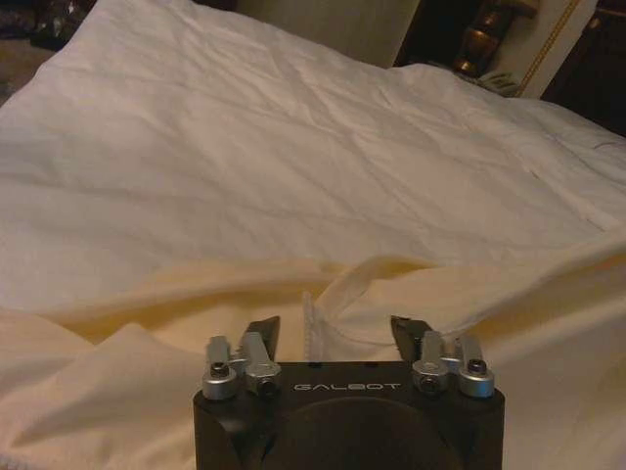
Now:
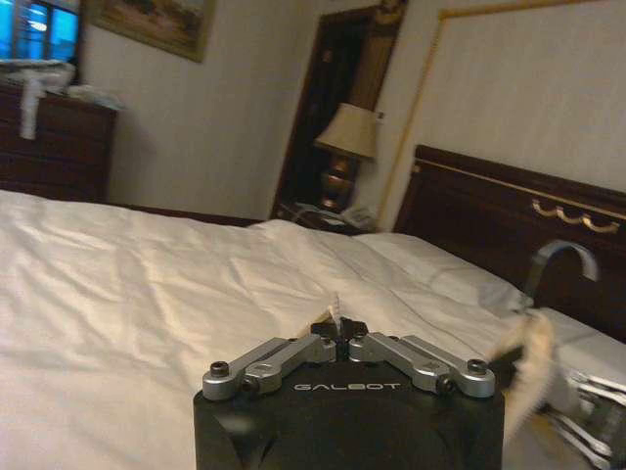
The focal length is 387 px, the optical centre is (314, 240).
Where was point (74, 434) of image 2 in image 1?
[277, 160]
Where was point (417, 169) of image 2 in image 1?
[593, 24]
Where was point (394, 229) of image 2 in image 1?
[542, 99]
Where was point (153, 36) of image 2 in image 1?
out of view
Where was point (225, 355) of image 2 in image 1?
[395, 147]
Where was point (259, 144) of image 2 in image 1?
out of view
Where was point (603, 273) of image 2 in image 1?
out of view
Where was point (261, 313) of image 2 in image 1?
[418, 130]
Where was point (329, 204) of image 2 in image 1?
[466, 67]
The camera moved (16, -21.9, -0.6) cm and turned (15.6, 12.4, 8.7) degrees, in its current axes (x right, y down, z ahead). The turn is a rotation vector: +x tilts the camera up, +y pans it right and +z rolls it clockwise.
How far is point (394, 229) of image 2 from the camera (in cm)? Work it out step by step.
Same point in image 1: (542, 99)
Lens distortion: small
With the camera's turn undone = (542, 99) rotated by (-15.6, -12.4, -8.7) degrees = (418, 195)
Disparity in y = 195 - 229 = -34 px
Pixels from centre = 195 - 240 = -45 px
Depth = (focal length * move down - pixels from centre * move ahead) / disparity = (387 * (-21.9) - (-45) * (-0.6)) / (-34) = (-8475.3 - 27) / (-34) = -8502.3 / (-34) = 250.1 cm
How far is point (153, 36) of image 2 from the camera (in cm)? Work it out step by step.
Same point in image 1: out of view, so can't triangulate
Depth: about 299.9 cm
